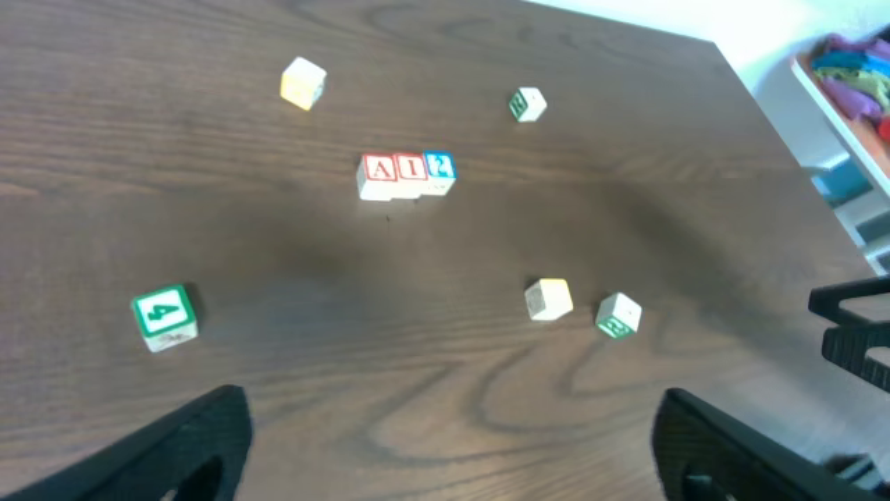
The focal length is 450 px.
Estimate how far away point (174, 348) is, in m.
0.306
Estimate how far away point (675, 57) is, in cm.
81.7
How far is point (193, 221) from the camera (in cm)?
34.9
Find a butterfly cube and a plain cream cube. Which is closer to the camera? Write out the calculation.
Butterfly cube: at (162, 308), depth ~ 28.7 cm
Plain cream cube: at (548, 298), depth ~ 41.1 cm
Depths: 28.7 < 41.1
Answer: butterfly cube
